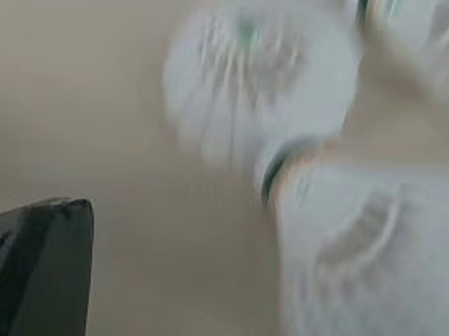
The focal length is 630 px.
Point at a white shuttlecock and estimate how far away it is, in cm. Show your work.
Location: (260, 69)
Edge pixels: (168, 111), (354, 32)
Size in pixels = sqrt((354 - 168)^2 + (111 - 32)^2) = 202 px
Real size: about 7.2 cm
Distance = focal length * real size / size in pixels = 630 * 7.2 / 202 = 22.5 cm
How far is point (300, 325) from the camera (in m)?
0.163
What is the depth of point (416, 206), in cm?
18.5
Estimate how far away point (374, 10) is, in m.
0.228
